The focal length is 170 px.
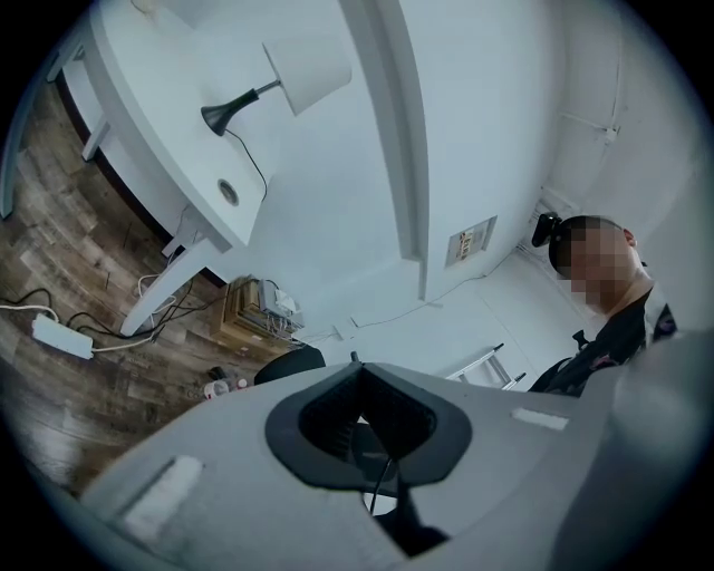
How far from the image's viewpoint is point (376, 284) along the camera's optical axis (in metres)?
1.446

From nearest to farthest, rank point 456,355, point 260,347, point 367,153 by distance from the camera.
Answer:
point 367,153
point 260,347
point 456,355

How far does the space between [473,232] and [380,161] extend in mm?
1014

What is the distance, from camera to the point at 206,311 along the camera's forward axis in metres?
0.805

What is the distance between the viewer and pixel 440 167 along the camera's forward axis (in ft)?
2.362

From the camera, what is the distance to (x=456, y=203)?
3.044ft

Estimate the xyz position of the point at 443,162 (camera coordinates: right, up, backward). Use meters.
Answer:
(0.429, 0.607, -0.701)

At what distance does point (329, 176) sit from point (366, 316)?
1.307 metres

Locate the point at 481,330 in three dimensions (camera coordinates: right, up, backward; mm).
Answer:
(1286, -518, -1514)

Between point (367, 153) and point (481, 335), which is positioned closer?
point (367, 153)

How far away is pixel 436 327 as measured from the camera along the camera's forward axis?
1654 mm

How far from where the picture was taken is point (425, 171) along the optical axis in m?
0.733

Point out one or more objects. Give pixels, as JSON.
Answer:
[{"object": "lamp", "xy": [309, 70]}]

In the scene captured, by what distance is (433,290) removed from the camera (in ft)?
5.431

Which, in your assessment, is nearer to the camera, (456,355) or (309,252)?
(309,252)

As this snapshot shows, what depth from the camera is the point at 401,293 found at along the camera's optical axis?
5.431 ft

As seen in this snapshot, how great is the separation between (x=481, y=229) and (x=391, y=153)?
1065 millimetres

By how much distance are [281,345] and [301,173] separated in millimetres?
1150
